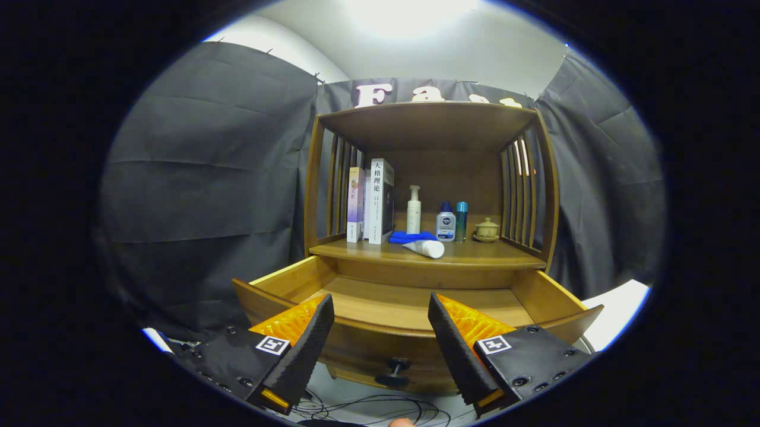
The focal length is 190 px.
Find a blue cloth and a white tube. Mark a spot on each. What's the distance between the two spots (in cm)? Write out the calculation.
Blue cloth: pixel (399, 238), depth ≈ 54.5 cm
White tube: pixel (428, 248), depth ≈ 37.1 cm
Difference across the image ≈ 4.5 cm
Depth difference = 54.5 − 37.1 = 17.4 cm
Distance = √(difference across the image² + depth difference²) = √(4.5² + 17.4²) = 18.0 cm
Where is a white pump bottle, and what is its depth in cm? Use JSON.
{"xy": [412, 205], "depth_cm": 60.1}
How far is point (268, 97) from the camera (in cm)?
81.0
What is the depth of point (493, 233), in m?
0.55
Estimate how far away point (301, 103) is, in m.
1.10
